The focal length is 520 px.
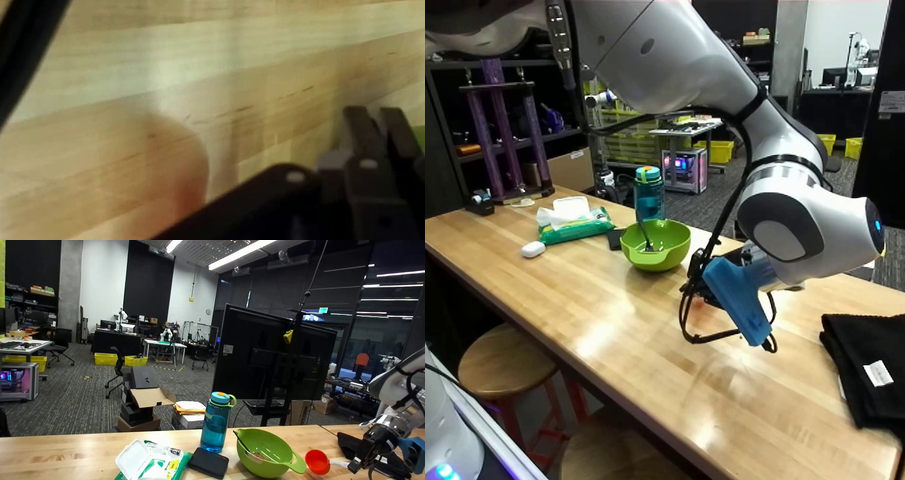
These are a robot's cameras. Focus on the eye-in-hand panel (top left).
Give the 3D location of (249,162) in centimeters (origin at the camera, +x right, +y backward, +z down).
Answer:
(2.0, -28.4, 2.3)

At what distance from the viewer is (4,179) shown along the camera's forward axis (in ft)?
0.584

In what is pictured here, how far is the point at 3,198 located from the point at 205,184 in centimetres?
10.3

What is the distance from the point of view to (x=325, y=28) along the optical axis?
29.6 cm

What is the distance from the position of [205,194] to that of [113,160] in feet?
0.220

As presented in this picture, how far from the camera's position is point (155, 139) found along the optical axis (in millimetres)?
223

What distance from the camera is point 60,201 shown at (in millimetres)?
198

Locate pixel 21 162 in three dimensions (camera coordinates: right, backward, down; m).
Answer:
(-0.061, -0.180, 0.013)

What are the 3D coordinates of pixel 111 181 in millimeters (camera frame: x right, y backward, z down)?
(-39, -213, 24)

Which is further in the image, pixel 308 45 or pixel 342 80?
pixel 342 80

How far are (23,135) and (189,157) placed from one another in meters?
0.084

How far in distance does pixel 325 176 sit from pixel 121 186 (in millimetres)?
109

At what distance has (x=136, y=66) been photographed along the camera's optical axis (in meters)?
0.201

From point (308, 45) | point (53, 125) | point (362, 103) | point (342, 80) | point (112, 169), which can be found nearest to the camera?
point (53, 125)

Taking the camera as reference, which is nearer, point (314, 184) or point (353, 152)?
point (314, 184)

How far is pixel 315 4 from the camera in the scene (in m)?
0.280

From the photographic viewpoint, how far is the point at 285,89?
0.937 feet

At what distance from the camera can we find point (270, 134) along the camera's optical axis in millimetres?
290

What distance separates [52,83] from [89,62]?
15 mm

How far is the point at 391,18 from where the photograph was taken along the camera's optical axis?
1.193 feet

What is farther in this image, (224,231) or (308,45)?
(308,45)

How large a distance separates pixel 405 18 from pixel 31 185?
30.4 cm

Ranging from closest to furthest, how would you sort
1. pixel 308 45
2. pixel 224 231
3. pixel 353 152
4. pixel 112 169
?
pixel 224 231, pixel 353 152, pixel 112 169, pixel 308 45
